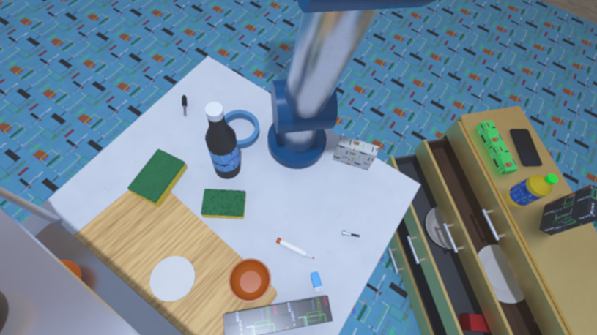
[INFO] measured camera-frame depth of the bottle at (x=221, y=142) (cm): 62.9
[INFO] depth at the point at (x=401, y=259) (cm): 146.7
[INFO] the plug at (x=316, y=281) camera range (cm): 67.5
